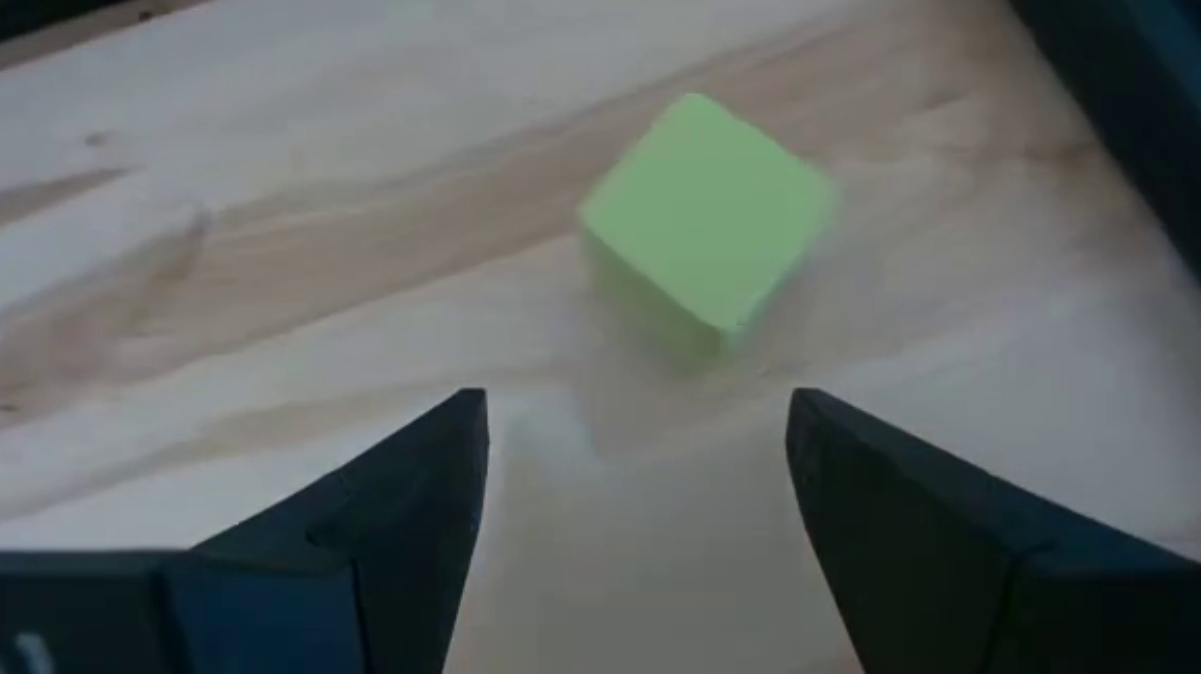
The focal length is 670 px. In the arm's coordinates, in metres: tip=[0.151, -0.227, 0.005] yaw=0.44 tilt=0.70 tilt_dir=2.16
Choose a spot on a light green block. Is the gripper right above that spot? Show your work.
Light green block: pixel (706, 214)
Going straight down, the gripper lands at: (644, 436)
Gap right in the image ≈ 0.012 m
Gap up in the image ≈ 0.032 m
Image right, in the arm's axes = (cos(yaw), sin(yaw)) = (cos(0.44), sin(0.44)) = (0.905, 0.426)
Image up, in the arm's axes = (-sin(yaw), cos(yaw)) = (-0.426, 0.905)
Move = gap right × image right + gap up × image up = 0.012 × (0.905, 0.426) + 0.032 × (-0.426, 0.905) = (-0.003, 0.034) m
New position = tip + move = (0.151, -0.227) + (-0.003, 0.034) = (0.148, -0.193) m
Length of the move = √((-0.003)² + 0.034²) = 0.034 m
Lined up (within 0.02 m)? 0.034 ≥ 0.02, so no
